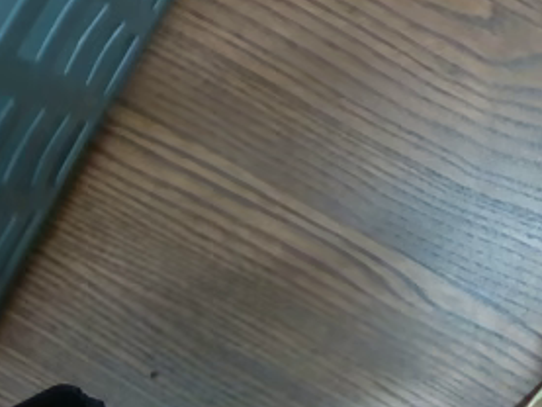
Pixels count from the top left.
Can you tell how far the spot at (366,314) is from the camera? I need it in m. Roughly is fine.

0.28 meters

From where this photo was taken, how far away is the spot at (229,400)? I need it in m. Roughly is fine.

0.29 meters

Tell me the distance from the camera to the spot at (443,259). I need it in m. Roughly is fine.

0.28 meters

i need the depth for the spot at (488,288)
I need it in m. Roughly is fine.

0.28 meters

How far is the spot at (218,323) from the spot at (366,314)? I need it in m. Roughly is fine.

0.07 meters

